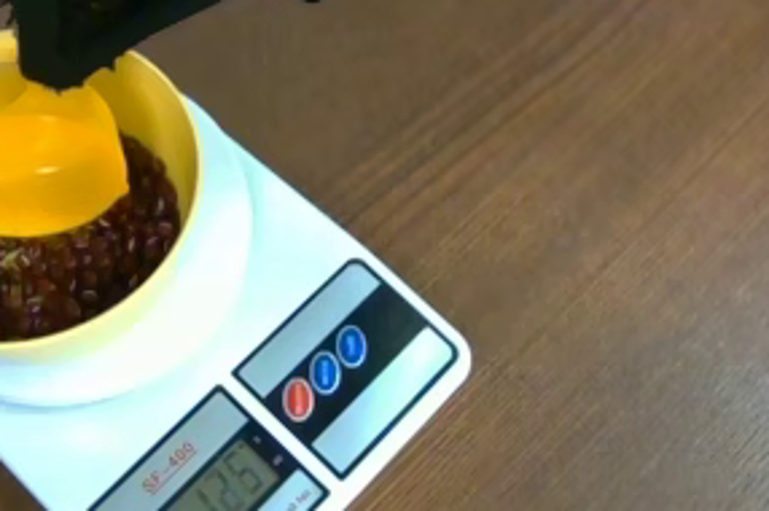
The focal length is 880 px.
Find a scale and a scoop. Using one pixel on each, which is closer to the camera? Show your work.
Scale: pixel (278, 375), depth ≈ 32.1 cm
Scoop: pixel (22, 170), depth ≈ 28.5 cm
Compare the depths: 28.5 < 32.1
Answer: scoop
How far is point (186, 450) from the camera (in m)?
0.31
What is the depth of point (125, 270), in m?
0.31
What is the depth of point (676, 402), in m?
0.34
